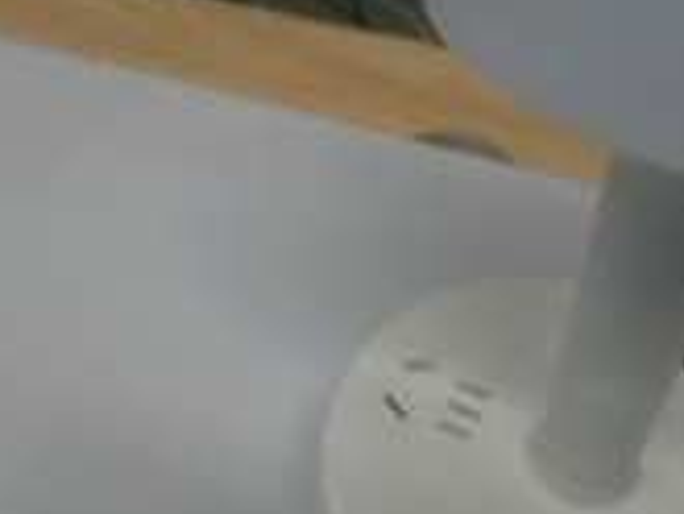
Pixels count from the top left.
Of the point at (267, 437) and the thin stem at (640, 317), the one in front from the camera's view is the thin stem at (640, 317).
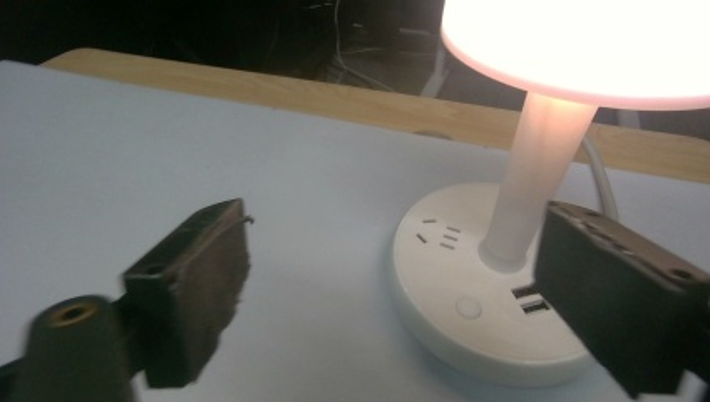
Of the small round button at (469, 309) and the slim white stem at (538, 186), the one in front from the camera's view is the slim white stem.
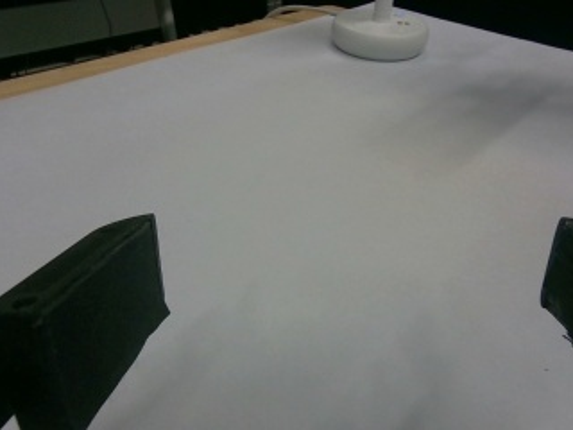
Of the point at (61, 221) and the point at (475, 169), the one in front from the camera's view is the point at (61, 221).
